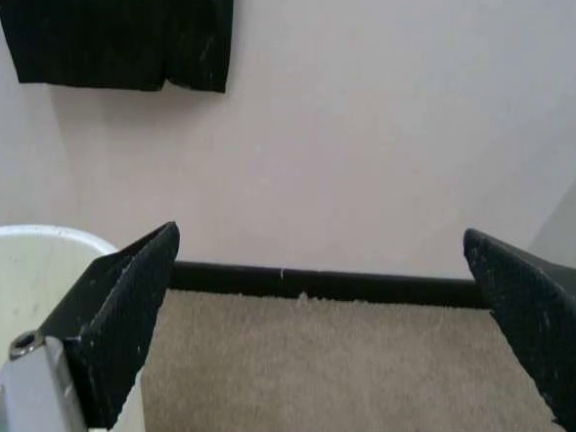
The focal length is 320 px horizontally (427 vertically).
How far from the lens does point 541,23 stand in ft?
1.616

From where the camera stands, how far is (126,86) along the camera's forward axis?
469 millimetres

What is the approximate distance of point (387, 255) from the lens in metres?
0.641

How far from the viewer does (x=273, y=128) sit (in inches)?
21.47

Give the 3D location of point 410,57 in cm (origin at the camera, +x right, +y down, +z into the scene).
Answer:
(19.3, -18.9, 50.8)

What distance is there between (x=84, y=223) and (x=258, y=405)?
425mm

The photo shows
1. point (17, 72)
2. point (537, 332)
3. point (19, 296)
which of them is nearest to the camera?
point (537, 332)

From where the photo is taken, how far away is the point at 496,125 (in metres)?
0.548

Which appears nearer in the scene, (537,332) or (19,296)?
(537,332)

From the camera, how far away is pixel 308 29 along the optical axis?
0.491 metres

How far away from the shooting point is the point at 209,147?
0.555 m

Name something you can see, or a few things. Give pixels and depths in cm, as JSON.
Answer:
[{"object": "bin", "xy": [22, 282], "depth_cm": 28.9}]

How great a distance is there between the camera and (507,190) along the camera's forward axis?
23.27 inches

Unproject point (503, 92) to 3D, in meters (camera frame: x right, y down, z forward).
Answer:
(0.354, -0.153, 0.528)

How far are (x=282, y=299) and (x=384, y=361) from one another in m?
0.218

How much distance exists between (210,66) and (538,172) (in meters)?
0.590

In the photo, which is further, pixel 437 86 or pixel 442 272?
pixel 442 272

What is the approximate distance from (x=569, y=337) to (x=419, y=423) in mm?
490
